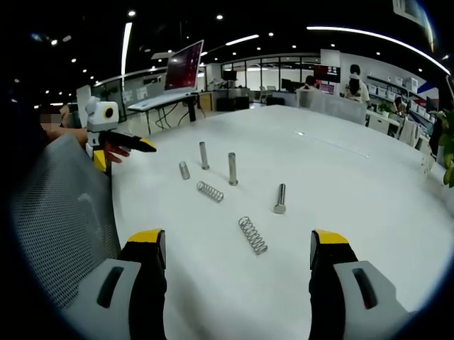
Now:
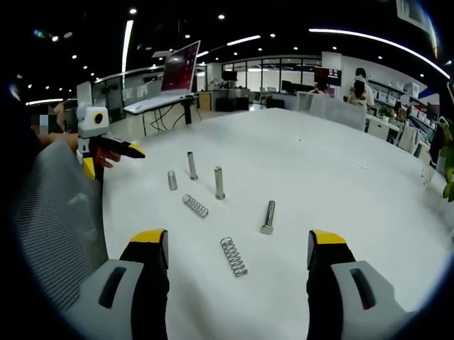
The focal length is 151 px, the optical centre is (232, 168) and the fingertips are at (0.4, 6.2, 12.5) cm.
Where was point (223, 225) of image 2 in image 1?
[238, 208]
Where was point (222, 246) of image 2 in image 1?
[240, 227]
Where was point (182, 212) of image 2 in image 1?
[197, 199]
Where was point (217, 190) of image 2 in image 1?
[230, 176]
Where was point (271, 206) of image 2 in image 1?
[282, 188]
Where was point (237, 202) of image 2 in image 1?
[250, 187]
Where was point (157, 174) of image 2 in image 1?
[167, 167]
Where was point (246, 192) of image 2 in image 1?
[257, 178]
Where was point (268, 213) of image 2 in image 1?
[280, 194]
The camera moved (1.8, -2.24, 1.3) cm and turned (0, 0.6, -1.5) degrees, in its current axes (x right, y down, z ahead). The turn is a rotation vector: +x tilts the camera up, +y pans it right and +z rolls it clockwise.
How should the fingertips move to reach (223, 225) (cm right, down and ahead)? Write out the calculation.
Match in image 1: (238, 208)
Lens distortion: too large to triangulate
Depth ~ 20.0 cm
Right of the camera ~ -1.3 cm
Down from the camera ~ 8.1 cm
Offset = (right, down, depth) - fingertips = (-1.3, 8.1, 20.0) - (0.4, 6.2, 12.5) = (-1.7, 1.9, 7.5) cm
Between the fingers? no
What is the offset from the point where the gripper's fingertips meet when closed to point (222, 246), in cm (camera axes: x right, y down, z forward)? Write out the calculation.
Match in image 1: (240, 227)
Lens distortion: too large to triangulate
Depth ~ 17.0 cm
Right of the camera ~ -1.2 cm
Down from the camera ~ 9.9 cm
Offset = (right, down, depth) - fingertips = (-1.2, 9.9, 17.0) - (0.4, 6.2, 12.5) = (-1.6, 3.7, 4.5) cm
Between the fingers? no
